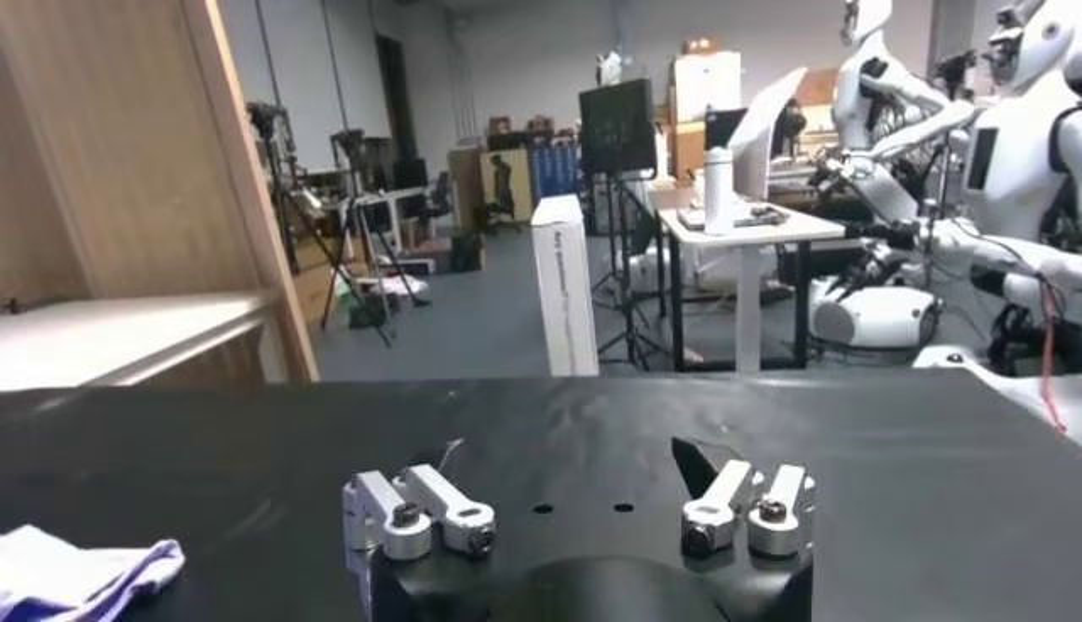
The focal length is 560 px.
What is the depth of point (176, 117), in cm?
147.8
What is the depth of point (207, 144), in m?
1.50
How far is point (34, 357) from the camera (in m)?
0.98
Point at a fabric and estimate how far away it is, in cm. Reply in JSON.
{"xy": [65, 583], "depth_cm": 32.7}
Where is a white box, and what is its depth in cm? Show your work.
Pixel: (558, 217)
Opposite edges: (540, 290), (589, 285)
Size in pixels = √((589 − 540)² + (290 − 285)²) = 49 px
Physical size ≈ 10.9 cm
Depth = focal length × physical size ÷ size in pixels = 560 × 10.9 ÷ 49 = 124.6 cm
